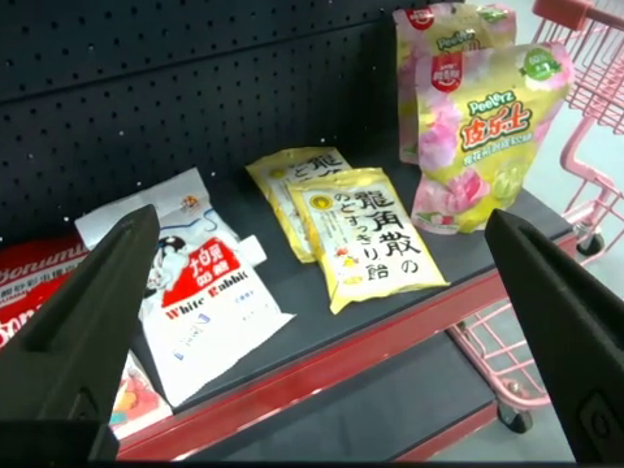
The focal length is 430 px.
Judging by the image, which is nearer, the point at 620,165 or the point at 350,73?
the point at 350,73

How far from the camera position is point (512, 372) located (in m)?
0.855

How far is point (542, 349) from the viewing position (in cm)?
10.2

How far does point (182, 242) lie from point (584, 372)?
0.403 meters

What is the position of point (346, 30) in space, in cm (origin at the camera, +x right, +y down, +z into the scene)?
(4.2, -25.2, 53.6)

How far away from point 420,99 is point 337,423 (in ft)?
1.896

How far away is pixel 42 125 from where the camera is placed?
0.436 m

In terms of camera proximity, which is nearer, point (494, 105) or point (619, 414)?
point (619, 414)

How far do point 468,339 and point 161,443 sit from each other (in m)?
0.687

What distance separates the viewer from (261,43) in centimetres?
49.5

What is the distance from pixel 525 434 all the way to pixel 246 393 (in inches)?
28.16

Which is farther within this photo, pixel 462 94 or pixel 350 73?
pixel 350 73

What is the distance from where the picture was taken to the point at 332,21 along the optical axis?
1.701 ft

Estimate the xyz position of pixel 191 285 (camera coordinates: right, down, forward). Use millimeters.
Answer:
(-119, 51, 415)

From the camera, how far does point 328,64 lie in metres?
0.555

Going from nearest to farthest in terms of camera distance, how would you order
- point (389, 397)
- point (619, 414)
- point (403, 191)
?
1. point (619, 414)
2. point (403, 191)
3. point (389, 397)

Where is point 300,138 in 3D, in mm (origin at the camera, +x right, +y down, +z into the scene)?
(-17, -136, 616)

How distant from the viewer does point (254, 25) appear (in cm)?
47.8

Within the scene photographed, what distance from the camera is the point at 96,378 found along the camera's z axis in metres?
0.084

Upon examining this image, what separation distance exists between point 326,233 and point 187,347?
0.193 meters

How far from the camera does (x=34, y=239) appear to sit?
51.0 cm

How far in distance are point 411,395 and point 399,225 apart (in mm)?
440

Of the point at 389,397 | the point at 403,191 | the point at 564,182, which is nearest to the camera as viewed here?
the point at 403,191
